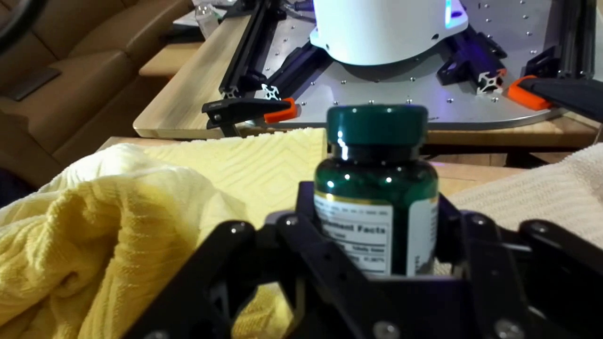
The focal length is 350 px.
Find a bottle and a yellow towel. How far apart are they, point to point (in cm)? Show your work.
Bottle: at (375, 184), depth ~ 12.0 cm
Yellow towel: at (101, 236), depth ~ 22.2 cm
Difference across the image ~ 15.9 cm
Depth difference = 22.2 - 12.0 = 10.2 cm
Total distance = sqrt(difference across the image**2 + depth difference**2) = sqrt(15.9**2 + 10.2**2) = 18.9 cm
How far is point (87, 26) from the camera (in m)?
1.76
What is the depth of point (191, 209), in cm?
23.5
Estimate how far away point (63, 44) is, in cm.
166.5
